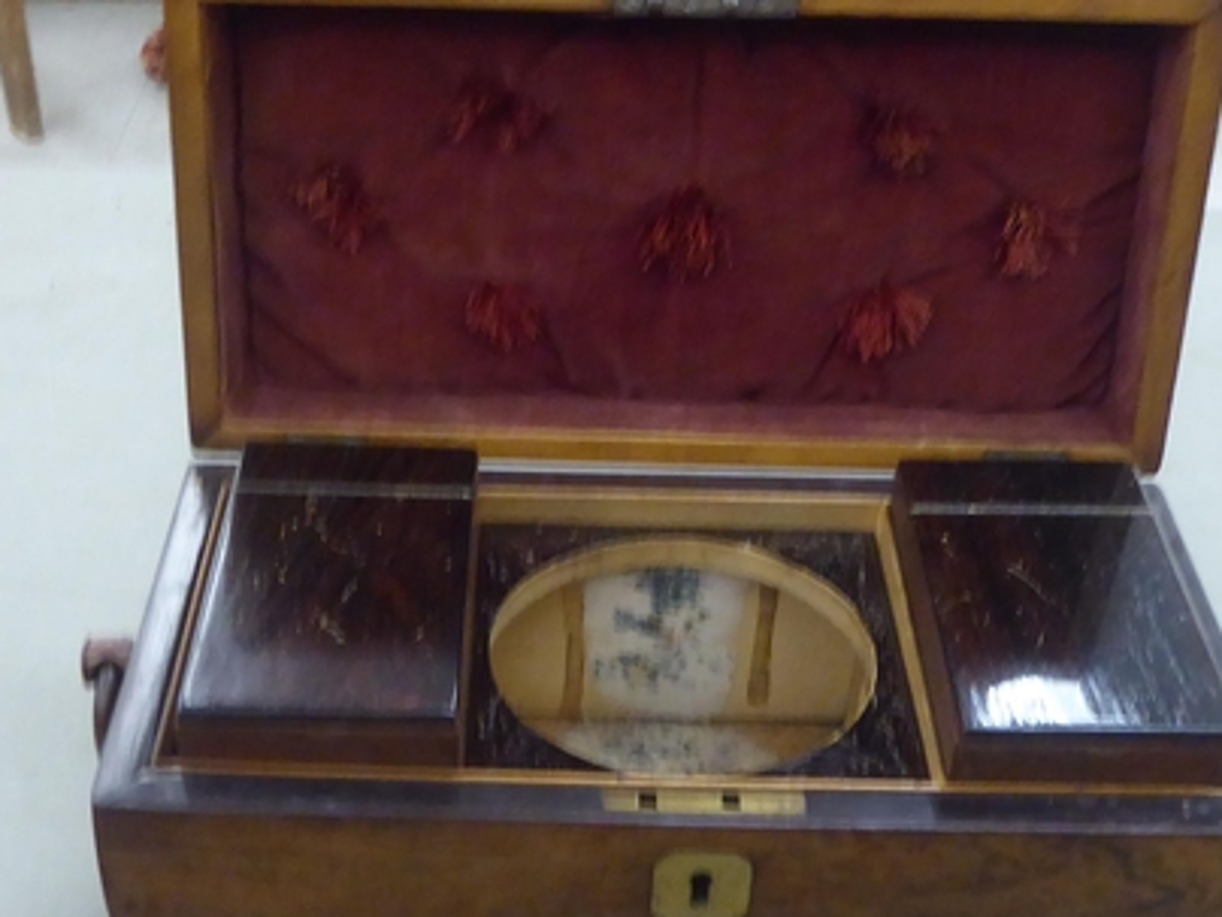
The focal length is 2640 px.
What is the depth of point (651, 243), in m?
0.738
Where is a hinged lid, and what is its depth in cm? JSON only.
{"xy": [685, 210], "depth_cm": 73.5}
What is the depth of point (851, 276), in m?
0.752
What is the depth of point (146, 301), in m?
1.067
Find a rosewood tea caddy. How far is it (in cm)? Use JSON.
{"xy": [685, 528], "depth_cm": 75.9}
